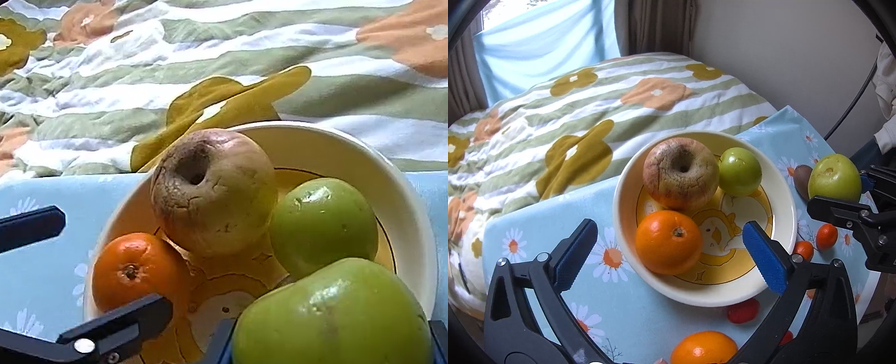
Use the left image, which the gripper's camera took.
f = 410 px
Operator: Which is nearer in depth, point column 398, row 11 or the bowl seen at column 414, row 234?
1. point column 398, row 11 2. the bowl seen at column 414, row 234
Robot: 2
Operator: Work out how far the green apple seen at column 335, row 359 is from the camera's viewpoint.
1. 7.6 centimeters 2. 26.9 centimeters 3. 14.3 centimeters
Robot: 1
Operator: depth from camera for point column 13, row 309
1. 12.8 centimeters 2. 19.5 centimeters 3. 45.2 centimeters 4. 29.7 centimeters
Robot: 4
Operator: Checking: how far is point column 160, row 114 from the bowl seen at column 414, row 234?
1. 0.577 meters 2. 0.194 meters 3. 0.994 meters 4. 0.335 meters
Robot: 1
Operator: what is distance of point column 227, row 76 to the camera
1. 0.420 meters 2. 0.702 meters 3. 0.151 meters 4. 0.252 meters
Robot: 2
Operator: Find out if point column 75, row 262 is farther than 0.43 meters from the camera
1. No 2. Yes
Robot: 1
